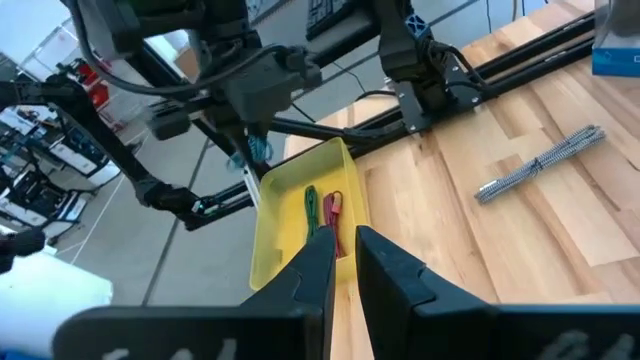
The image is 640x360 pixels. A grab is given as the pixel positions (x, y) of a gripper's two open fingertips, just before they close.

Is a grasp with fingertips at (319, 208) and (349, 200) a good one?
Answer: Yes

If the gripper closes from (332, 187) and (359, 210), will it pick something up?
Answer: No

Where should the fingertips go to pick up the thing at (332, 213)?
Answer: [[317, 213], [351, 202]]

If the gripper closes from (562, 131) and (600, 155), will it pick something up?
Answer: No

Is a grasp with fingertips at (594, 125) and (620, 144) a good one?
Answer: No

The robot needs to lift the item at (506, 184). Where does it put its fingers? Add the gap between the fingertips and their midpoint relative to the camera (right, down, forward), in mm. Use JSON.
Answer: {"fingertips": [[538, 152], [559, 172]], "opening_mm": 42, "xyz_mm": [302, -27, 419]}

